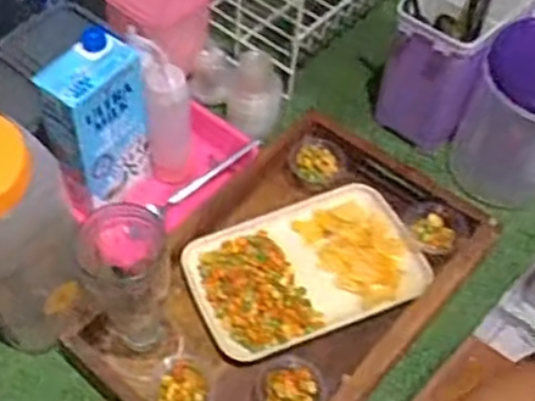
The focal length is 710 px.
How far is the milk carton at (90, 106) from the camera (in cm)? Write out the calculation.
Opposite edges: (82, 31), (121, 192)
True size: about 17.5 cm
Apparent size = sqrt((121 - 82)^2 + (192 - 31)^2) = 166 px
Depth = focal length * true size / apparent size = 710 * 17.5 / 166 = 74.8 cm
